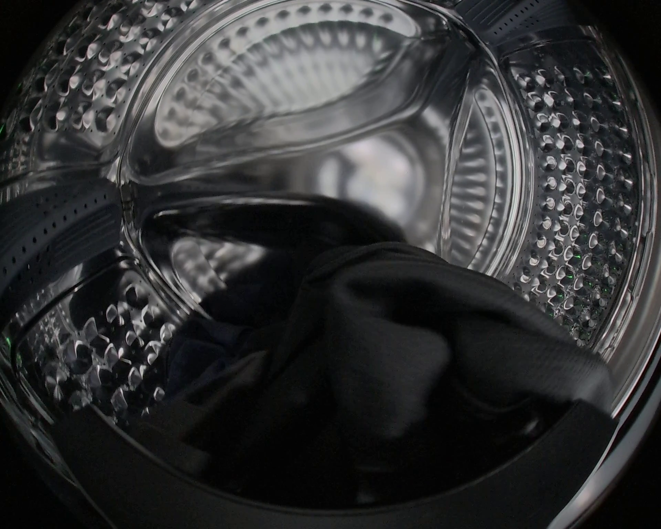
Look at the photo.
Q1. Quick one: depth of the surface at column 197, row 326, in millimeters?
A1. 149 mm.

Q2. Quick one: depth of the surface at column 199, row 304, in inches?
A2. 7 in.

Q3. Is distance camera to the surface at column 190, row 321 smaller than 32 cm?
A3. Yes.

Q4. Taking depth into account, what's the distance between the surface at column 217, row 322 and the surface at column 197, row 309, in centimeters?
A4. 3 cm.

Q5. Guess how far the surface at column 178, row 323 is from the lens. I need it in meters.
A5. 0.16 m.

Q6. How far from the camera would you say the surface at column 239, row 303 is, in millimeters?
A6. 174 mm.

